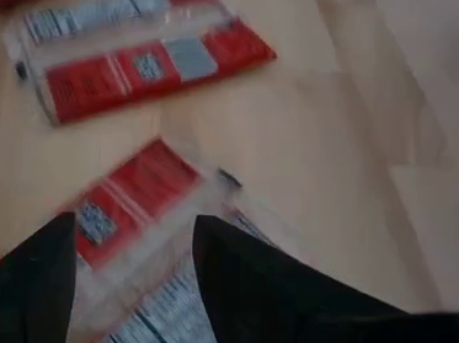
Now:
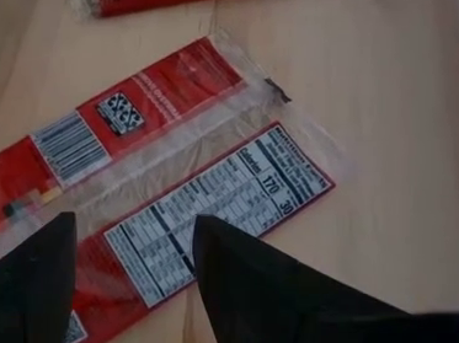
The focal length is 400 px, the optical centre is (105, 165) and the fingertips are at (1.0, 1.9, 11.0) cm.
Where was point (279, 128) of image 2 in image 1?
[239, 215]
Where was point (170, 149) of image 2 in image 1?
[146, 250]
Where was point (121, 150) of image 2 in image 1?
[100, 258]
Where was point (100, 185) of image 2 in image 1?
[87, 296]
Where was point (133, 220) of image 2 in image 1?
[122, 328]
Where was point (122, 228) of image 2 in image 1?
[112, 338]
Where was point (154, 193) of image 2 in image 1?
[138, 297]
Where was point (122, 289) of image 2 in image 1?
out of view
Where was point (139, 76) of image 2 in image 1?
[107, 183]
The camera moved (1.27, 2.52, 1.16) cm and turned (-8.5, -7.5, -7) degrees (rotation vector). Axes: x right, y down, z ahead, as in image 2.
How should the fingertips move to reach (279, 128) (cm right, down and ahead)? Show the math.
Same point in image 1: (239, 215)
Lens distortion: small
Corrected for the turn = (239, 215) rotated by (8.5, 7.5, 7) degrees = (294, 176)
Parallax in y = 176 - 128 = 48 px
Pixels from centre = 176 - 165 = 11 px
Depth = (focal length * move down - pixels from centre * move ahead) / parallax = (400 * 2.52 - 11 * 1.16) / 48 = (1008 - 12.76) / 48 = 995.24 / 48 = 20.7 cm
Right of the camera ~ 9.2 cm
Down from the camera ~ -1.9 cm
Offset = (right, down, depth) - fingertips = (9.2, -1.9, 20.7) - (1.0, 1.9, 11.0) = (8.2, -3.8, 9.7) cm
Between the fingers? no
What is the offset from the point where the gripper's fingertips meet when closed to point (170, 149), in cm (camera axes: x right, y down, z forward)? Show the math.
Same point in image 1: (146, 250)
Lens distortion: small
Corrected for the turn = (146, 250) rotated by (8.5, 7.5, 7) degrees = (191, 198)
Parallax in y = 198 - 149 = 49 px
Pixels from centre = 198 - 165 = 33 px
Depth = (focal length * move down - pixels from centre * move ahead) / parallax = (400 * 2.52 - 33 * 1.16) / 49 = (1008 - 38.28) / 49 = 969.72 / 49 = 19.8 cm
Right of the camera = (x - centre x) * depth / focal length = (170 - 105) * 19.8 / 400 = 3.2 cm
Down from the camera = (y - centre y) * depth / focal length = (149 - 165) * 19.8 / 400 = -0.8 cm
Offset = (right, down, depth) - fingertips = (3.2, -0.8, 19.8) - (1.0, 1.9, 11.0) = (2.2, -2.7, 8.8) cm
Between the fingers? no
